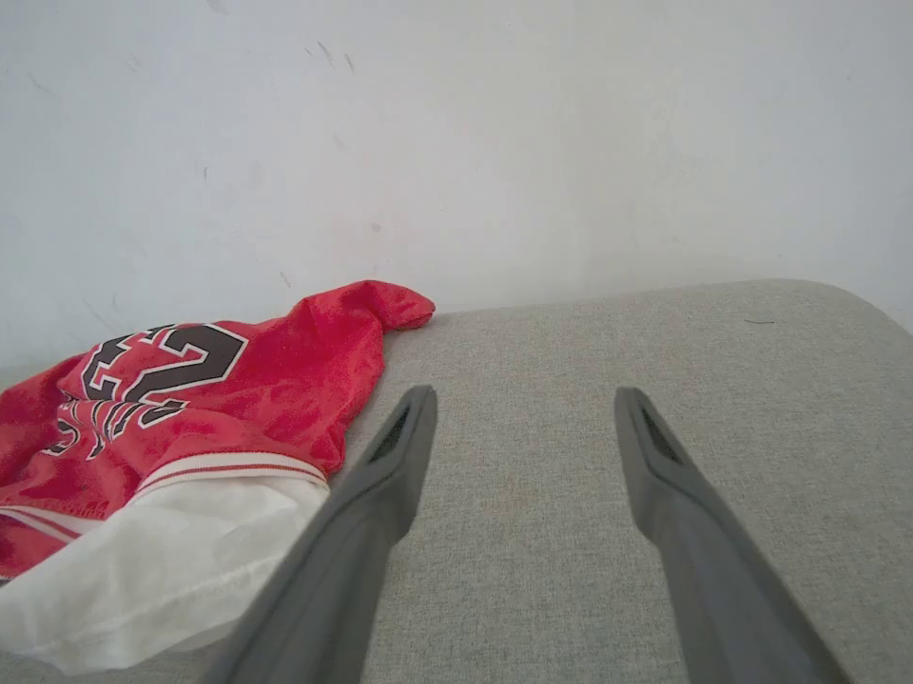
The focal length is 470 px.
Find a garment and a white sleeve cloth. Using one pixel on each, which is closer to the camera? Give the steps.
Garment: at (151, 411), depth ≈ 25.9 cm
White sleeve cloth: at (151, 582), depth ≈ 16.2 cm
Comparison: 16.2 < 25.9
Answer: white sleeve cloth
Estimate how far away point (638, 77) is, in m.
0.407
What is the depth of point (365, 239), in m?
0.503
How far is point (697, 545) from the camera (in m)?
0.068
